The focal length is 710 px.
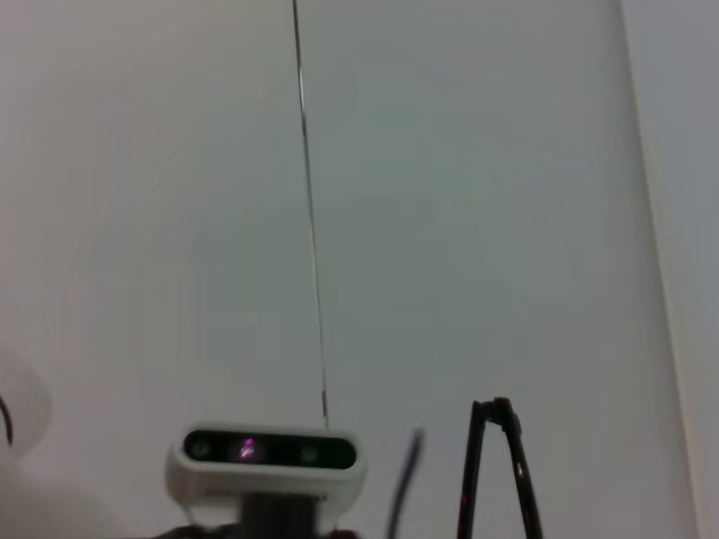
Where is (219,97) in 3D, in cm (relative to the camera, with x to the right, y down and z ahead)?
(-15.2, -18.7, 77.9)

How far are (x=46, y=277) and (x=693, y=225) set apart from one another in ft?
2.193

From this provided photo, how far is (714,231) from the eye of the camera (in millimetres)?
723

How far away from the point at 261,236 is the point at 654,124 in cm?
45.6

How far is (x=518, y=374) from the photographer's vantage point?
30.48 inches

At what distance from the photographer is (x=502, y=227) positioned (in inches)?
31.37

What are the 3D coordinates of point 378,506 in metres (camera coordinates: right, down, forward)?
(0.019, 0.242, 0.733)

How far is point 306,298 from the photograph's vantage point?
2.485 feet

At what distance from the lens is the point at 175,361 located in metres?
0.732

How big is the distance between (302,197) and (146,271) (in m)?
0.180

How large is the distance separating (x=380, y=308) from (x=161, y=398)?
0.242 metres

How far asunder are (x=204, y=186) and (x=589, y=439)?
0.493 metres

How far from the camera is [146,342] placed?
0.732 m

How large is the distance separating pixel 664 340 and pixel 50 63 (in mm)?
729

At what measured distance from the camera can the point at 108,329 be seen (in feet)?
2.393

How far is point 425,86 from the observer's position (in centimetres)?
80.8

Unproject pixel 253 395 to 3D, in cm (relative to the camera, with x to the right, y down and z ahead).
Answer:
(-10.9, 13.0, 73.5)

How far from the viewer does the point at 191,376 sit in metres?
0.731
